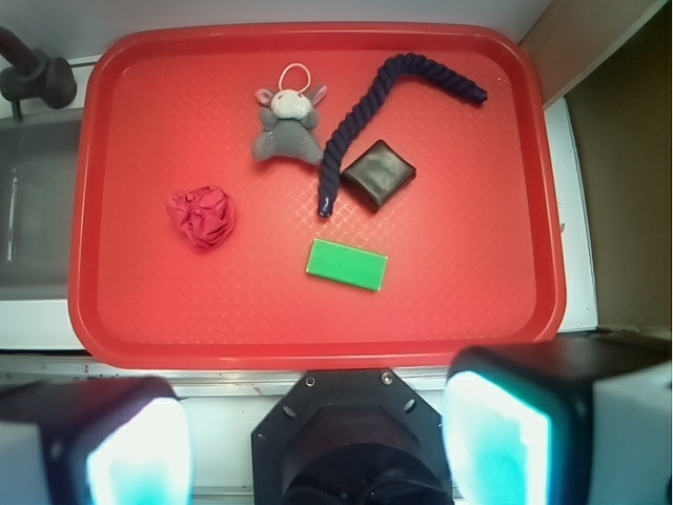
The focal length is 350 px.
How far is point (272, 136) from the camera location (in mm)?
266

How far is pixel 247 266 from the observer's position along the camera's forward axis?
0.923ft

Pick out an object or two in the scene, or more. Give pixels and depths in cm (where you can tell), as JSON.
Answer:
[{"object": "large orange-red tray", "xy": [117, 315], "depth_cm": 27.5}, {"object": "red paper", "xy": [203, 217], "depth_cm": 25.9}, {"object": "dark blue rope", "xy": [353, 126]}, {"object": "grey plush mouse", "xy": [287, 124], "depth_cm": 26.5}]

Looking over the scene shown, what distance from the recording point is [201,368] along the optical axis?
0.261 meters

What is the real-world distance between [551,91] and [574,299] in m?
0.189

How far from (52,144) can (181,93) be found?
0.126m

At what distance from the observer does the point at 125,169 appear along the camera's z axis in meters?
0.291

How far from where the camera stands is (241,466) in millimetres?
268

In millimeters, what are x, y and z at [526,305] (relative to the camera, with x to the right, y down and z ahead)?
(173, 40, 284)

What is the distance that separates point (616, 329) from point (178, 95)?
43.9 centimetres

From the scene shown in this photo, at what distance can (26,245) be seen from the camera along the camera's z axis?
0.932 ft

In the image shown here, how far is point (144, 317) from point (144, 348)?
0.025 meters

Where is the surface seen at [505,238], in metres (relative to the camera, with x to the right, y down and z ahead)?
(0.159, -0.017, 0.292)

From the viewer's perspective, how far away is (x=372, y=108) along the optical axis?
289 millimetres

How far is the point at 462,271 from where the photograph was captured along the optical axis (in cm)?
28.6
